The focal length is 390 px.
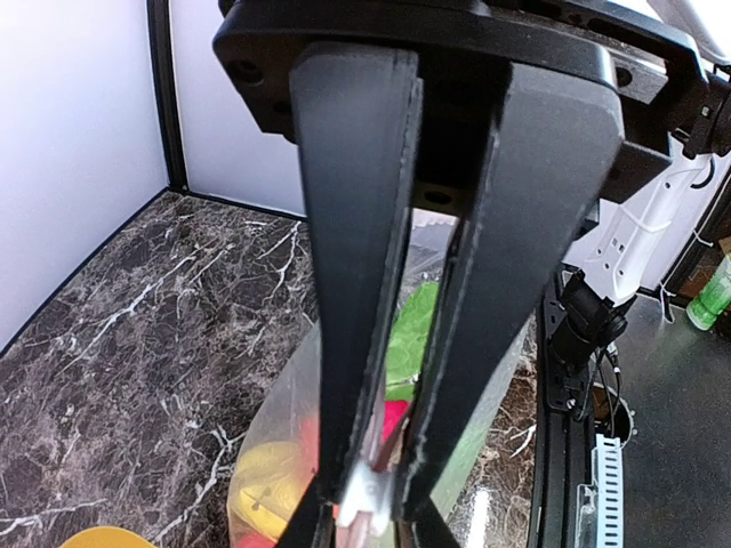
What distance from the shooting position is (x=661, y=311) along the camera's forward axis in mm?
575

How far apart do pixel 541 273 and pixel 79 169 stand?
0.680 metres

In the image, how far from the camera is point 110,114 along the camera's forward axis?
21.13 inches

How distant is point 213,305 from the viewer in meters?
0.511

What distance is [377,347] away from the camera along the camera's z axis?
58 millimetres

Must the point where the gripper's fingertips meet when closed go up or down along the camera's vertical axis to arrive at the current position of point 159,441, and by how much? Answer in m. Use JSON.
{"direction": "down", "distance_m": 0.125}

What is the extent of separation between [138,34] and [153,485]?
69.1 centimetres

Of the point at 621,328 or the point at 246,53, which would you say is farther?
the point at 621,328

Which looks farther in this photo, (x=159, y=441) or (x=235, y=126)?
(x=235, y=126)

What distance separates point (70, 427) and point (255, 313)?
0.936ft

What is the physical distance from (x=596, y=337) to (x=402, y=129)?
44.7cm

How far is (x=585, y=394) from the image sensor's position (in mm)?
436

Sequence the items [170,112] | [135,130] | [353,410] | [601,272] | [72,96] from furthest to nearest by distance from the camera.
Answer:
[170,112] > [135,130] > [72,96] > [601,272] > [353,410]

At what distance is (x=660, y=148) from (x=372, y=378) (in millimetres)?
77

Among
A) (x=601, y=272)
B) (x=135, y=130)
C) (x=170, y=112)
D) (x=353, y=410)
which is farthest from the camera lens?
(x=170, y=112)

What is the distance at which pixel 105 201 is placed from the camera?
59.0cm

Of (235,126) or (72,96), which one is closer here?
(72,96)

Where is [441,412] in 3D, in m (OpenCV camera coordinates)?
(0.013, 0.021, 0.057)

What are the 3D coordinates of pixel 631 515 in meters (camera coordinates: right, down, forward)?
(0.323, 0.281, 0.319)

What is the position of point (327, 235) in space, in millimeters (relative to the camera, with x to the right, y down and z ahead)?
(-4, -6, 57)

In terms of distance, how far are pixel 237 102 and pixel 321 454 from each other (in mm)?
692

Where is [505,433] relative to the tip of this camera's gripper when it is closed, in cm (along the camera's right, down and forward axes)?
(17.1, 12.9, 31.5)

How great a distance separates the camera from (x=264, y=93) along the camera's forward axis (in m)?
0.073

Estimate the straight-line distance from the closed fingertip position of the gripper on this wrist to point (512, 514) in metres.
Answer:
0.352

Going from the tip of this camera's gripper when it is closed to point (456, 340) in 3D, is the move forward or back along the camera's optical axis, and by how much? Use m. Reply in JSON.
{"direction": "back", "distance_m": 0.037}

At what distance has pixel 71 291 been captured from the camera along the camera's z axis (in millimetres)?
496

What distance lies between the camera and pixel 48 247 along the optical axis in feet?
1.587
